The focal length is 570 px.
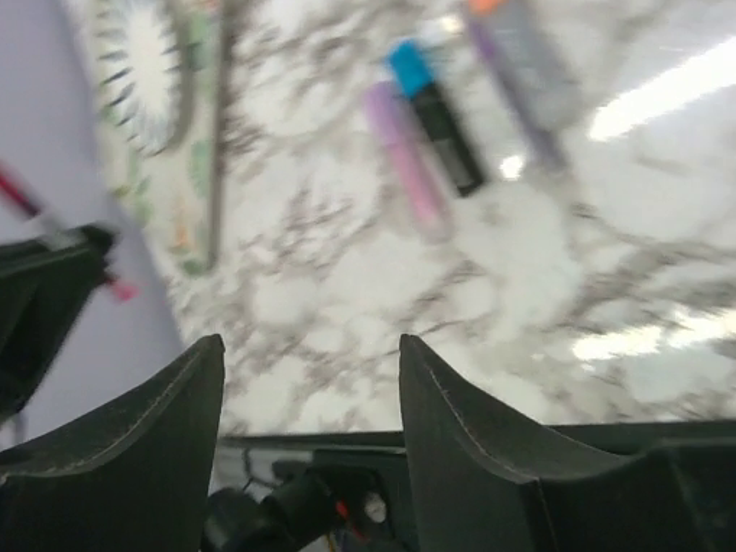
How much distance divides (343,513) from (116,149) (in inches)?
22.58

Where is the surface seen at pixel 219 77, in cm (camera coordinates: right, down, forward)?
(-14.4, -19.1, 53.8)

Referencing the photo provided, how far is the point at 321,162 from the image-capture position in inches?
18.58

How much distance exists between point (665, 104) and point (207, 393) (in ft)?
0.843

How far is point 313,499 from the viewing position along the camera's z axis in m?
0.563

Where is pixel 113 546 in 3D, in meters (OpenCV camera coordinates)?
(-0.033, 0.035, 0.071)

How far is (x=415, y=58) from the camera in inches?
14.14

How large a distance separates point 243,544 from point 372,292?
0.248 metres

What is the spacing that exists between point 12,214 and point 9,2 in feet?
1.057

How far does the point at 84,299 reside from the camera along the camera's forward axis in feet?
0.840

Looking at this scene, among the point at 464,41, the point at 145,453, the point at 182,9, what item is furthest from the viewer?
the point at 182,9

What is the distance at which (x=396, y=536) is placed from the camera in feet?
1.716

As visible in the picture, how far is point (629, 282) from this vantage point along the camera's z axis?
1.021 feet

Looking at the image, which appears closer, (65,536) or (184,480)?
(65,536)

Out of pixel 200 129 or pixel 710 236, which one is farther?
pixel 200 129

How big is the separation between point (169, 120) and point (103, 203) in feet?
0.846

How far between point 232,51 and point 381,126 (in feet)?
0.723

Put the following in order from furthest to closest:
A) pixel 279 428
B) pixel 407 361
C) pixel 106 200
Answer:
1. pixel 106 200
2. pixel 279 428
3. pixel 407 361

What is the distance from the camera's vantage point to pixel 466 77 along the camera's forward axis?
35.1 cm

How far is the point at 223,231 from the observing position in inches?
24.57

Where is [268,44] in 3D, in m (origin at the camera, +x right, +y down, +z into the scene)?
(-0.086, -0.199, 0.482)

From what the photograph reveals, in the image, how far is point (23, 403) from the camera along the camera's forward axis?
10.45 inches

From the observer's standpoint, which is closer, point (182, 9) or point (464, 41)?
point (464, 41)
